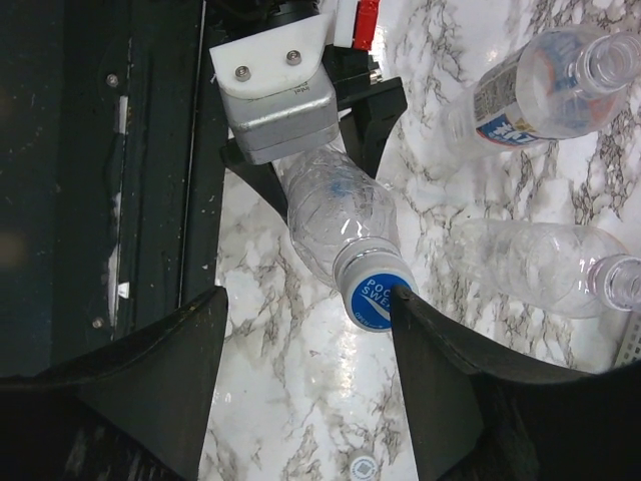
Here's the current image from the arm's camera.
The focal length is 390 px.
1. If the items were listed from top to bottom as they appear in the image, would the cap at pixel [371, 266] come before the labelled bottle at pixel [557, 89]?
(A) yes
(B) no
(B)
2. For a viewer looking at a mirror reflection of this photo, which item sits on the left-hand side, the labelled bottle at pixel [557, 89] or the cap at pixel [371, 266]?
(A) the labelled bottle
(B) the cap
(A)
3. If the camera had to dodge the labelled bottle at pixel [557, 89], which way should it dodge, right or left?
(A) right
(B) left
(B)
